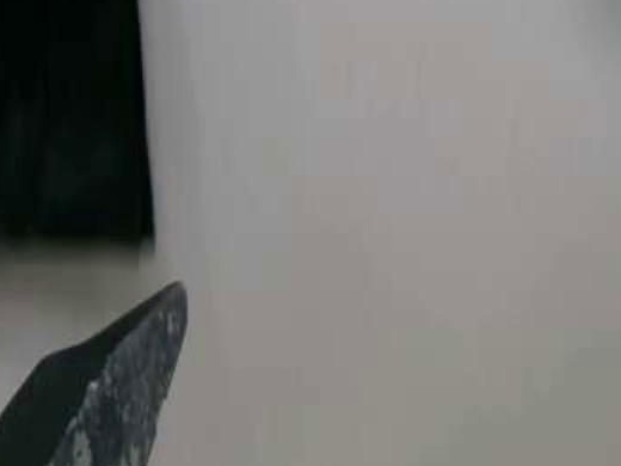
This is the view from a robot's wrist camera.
How far from the camera would you say the spot at pixel x=477, y=117 is, in inches? Just the number.
16.8
Say the depth of the spot at pixel x=154, y=68. (Unit: inches) Just the number.
17.4
Would you say the spot at pixel x=100, y=123 sits under 33 inches away from the camera?
Yes.
How far is the spot at pixel x=499, y=128 from the spot at pixel x=220, y=140, in inches? Just the number.
8.3
What depth does the camera see the spot at pixel x=499, y=128 at, in inches? Just the number.
16.8
Estimate depth: the spot at pixel x=220, y=140. (Unit: inches) Just the number.
17.6
Checking: how far is the spot at pixel x=146, y=142 from my camera right now, in inches? Just the number.
15.4
